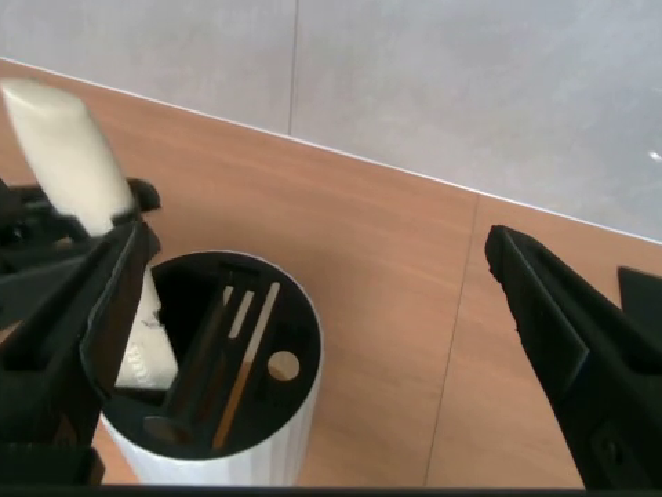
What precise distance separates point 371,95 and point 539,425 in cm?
48.0

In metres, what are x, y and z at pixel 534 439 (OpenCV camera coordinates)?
(0.207, 0.196, 0.483)

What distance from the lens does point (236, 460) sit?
0.239 meters

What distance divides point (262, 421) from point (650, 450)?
0.207 metres

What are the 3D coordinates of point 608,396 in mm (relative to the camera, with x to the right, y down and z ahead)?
(46, 25, 80)

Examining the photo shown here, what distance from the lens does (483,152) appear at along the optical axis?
27.31 inches

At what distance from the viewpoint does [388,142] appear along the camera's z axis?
0.730m

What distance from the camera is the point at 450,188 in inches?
28.35

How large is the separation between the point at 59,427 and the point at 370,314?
1.661 feet

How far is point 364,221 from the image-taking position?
2.195ft

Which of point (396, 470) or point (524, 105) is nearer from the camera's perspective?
point (396, 470)

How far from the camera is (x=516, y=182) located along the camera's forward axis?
0.716 meters

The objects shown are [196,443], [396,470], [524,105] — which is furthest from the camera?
[524,105]

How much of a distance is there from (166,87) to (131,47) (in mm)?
84

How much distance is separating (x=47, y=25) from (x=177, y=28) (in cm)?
28.7

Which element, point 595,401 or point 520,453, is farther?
point 520,453

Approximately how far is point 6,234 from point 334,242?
0.467 metres

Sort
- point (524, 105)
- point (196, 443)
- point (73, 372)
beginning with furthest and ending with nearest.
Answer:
point (524, 105)
point (196, 443)
point (73, 372)

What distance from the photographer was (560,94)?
0.604 m

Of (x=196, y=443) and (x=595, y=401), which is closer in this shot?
(x=595, y=401)

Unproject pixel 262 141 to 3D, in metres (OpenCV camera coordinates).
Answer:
(-0.120, -0.185, 0.772)

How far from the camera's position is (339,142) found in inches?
29.99

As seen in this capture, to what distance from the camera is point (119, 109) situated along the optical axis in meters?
0.793
